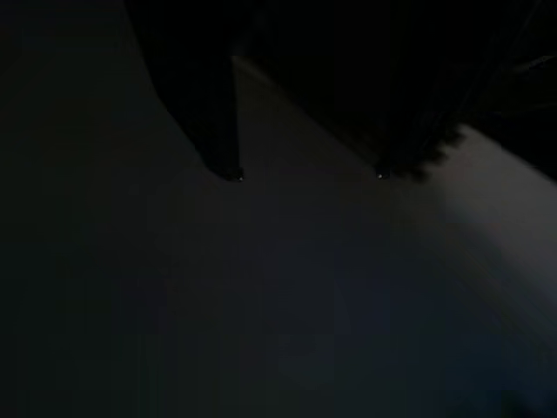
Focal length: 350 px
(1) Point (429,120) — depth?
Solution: 8 cm
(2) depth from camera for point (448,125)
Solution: 8 cm
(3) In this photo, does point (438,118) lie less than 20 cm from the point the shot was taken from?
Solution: Yes
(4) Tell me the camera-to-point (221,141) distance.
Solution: 9 cm
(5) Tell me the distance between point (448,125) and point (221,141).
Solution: 6 cm
